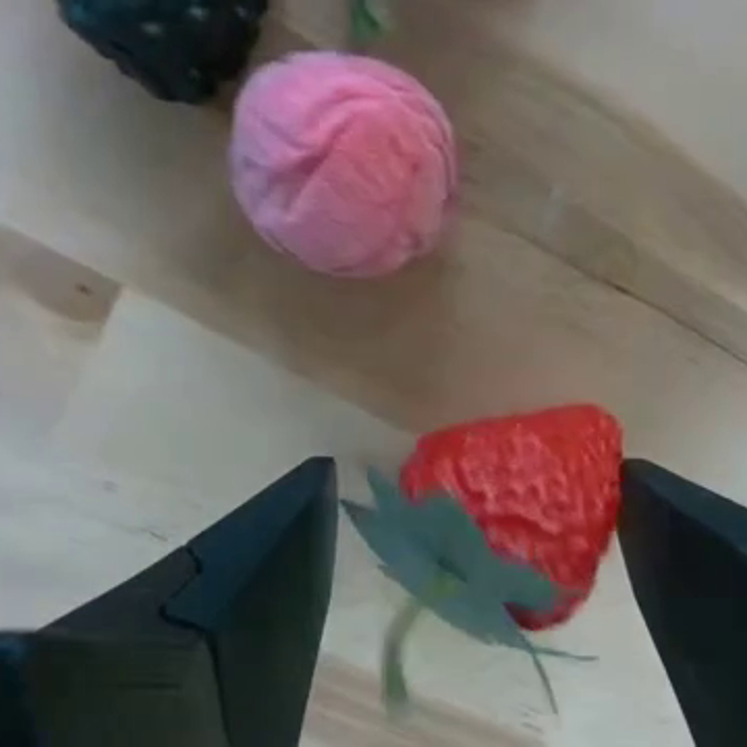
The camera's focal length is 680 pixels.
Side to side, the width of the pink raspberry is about 2.7 cm.
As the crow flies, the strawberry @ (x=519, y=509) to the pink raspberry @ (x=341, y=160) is 5.4 cm.
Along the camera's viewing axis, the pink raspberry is 7.3 cm out.
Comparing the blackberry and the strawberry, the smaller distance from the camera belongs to the blackberry.
